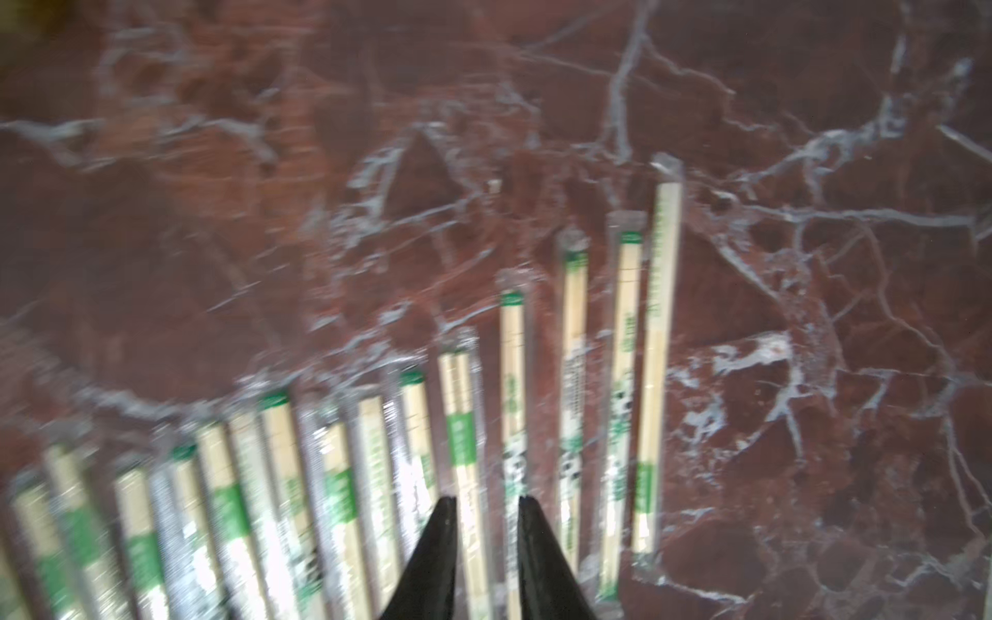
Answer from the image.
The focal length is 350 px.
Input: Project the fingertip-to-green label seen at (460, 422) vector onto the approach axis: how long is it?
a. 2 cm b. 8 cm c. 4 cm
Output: b.
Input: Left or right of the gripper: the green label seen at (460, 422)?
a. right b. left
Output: b.
